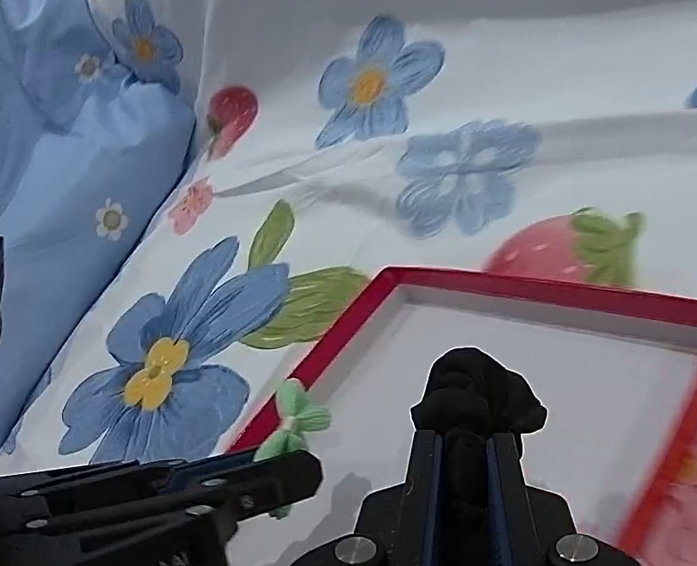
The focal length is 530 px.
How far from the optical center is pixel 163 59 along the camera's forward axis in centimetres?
67.4

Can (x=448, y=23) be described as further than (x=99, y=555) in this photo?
Yes

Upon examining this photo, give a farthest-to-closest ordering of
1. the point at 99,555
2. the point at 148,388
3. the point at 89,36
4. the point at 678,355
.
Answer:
the point at 89,36, the point at 148,388, the point at 678,355, the point at 99,555

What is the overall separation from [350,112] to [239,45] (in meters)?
0.195

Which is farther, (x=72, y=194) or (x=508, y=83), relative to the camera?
(x=72, y=194)

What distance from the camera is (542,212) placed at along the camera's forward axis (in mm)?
295

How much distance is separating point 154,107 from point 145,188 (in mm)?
116

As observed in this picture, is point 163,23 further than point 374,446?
Yes

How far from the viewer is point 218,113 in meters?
0.657

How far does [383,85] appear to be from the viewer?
0.452 m

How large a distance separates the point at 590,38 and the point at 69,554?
412 mm

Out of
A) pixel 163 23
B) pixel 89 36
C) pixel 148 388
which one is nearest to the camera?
pixel 148 388

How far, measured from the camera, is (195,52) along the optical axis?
2.044 ft

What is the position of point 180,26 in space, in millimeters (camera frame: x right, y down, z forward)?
(-230, -325, 603)

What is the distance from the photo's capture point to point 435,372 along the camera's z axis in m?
0.138

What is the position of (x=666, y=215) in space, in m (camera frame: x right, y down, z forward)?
(0.157, -0.036, 0.230)

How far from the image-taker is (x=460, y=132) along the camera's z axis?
14.59 inches

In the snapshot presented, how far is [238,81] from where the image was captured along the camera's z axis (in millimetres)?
606

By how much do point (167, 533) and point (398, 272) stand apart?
0.767ft

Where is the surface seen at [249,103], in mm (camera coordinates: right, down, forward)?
(-126, -215, 612)

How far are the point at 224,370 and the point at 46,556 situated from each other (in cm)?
27.5

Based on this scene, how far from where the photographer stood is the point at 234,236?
20.28 inches

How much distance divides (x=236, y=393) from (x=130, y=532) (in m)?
0.232
